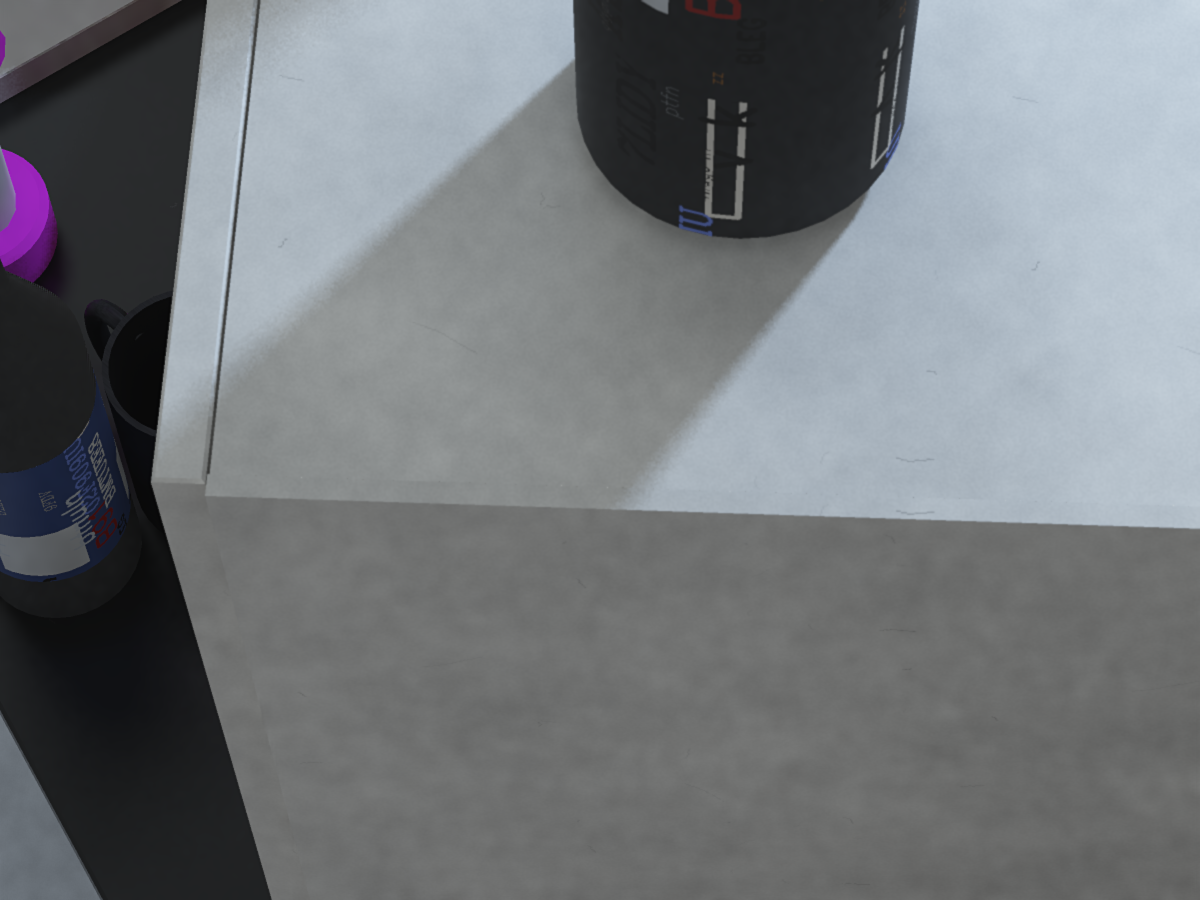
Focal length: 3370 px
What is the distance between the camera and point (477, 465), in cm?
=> 86.5 cm.
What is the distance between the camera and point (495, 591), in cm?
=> 90.5 cm.
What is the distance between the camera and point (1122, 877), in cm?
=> 107.8 cm.
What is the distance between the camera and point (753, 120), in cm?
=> 83.7 cm.
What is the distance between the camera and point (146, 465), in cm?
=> 153.5 cm.
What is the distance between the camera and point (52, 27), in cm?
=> 171.0 cm.
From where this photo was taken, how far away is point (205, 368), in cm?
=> 87.9 cm.
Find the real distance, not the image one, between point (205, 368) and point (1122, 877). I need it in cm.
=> 37.1 cm.
